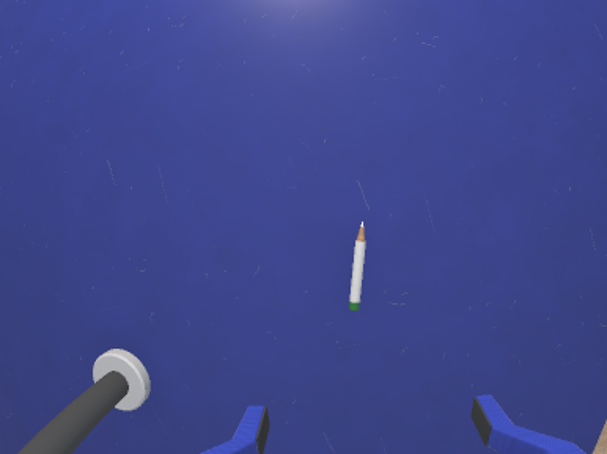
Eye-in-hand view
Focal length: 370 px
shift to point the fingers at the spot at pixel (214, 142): Left: 16.2 centimeters, up: 12.6 centimeters.
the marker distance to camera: 42.5 centimeters.
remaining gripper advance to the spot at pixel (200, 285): 29.9 centimeters.
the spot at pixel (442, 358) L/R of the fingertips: Right.
